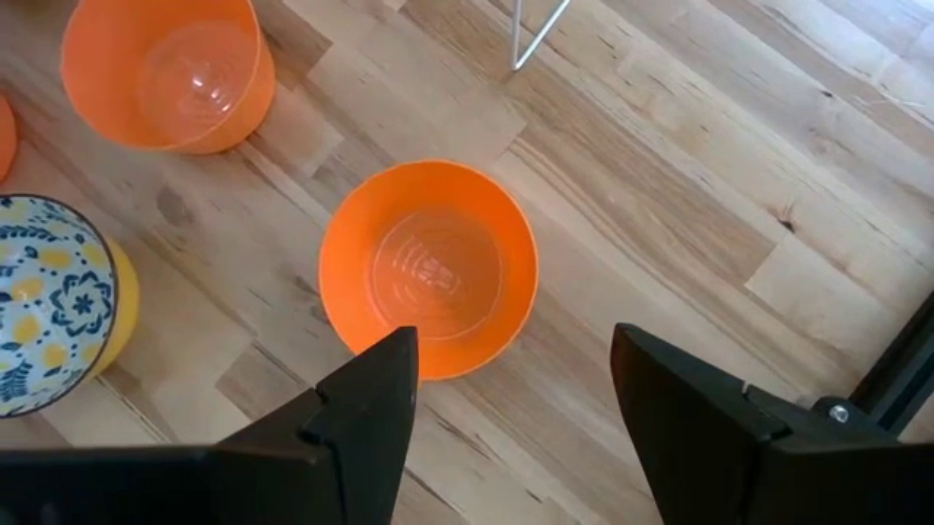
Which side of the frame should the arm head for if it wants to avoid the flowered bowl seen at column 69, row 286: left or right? right
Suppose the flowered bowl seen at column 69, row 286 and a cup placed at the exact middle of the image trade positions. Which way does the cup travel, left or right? left
